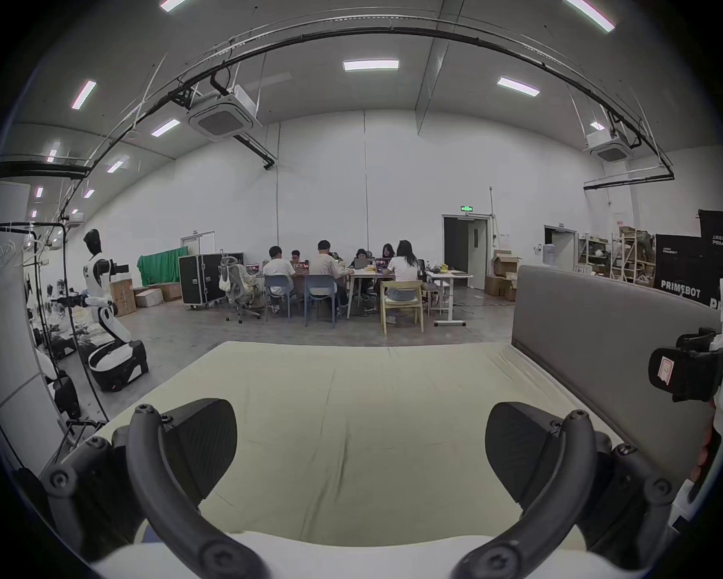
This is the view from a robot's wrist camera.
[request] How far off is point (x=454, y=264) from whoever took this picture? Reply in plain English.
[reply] The estimated depth of point (x=454, y=264) from the camera is 688.0 cm.
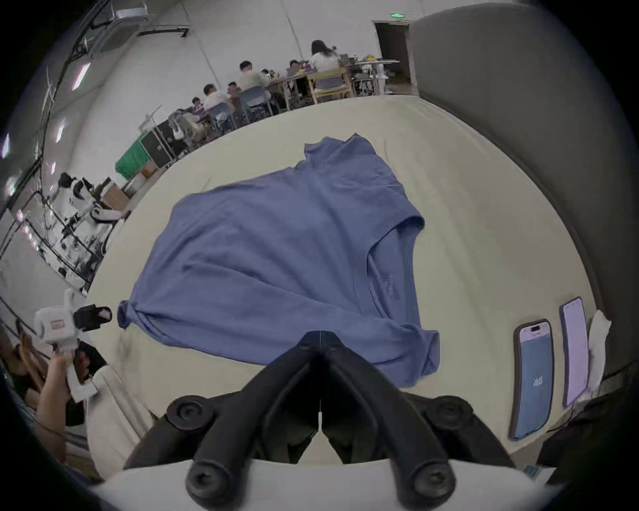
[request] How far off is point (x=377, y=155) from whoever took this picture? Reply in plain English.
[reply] The estimated depth of point (x=377, y=155) from the camera is 40.3 cm.
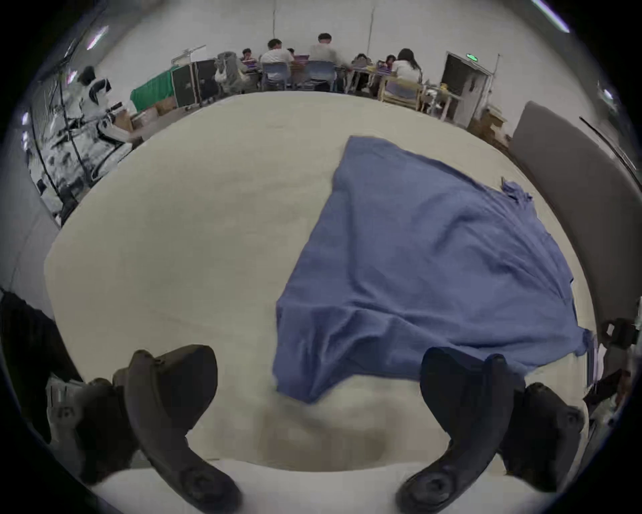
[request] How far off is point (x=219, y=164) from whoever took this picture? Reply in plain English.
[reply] The estimated depth of point (x=219, y=164) from the camera is 29.1 cm.
